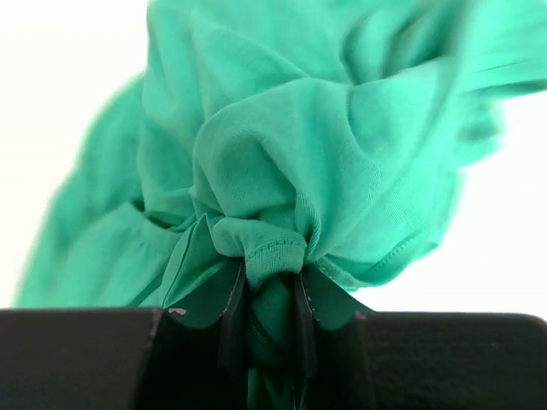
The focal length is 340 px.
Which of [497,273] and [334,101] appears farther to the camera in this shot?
[497,273]

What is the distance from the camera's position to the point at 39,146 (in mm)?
222

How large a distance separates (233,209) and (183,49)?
0.091 metres

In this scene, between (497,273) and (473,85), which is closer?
(473,85)

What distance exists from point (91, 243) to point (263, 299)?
131 millimetres

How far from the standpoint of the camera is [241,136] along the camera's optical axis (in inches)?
4.68

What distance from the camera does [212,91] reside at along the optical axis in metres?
0.153

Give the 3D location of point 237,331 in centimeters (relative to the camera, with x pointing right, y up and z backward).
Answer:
(-0.8, -2.5, -7.0)

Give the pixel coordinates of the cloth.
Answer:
(282,170)

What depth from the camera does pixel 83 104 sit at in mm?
218

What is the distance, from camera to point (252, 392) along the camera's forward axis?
10.7 centimetres

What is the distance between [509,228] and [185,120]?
0.225 m

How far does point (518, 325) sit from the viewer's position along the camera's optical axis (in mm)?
33

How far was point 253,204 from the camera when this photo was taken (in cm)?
12.5

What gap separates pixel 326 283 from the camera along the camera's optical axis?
0.096 meters

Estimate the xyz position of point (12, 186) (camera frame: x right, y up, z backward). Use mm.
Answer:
(-179, 16, -225)

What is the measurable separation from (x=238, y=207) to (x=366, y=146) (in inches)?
2.50

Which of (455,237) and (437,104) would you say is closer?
(437,104)
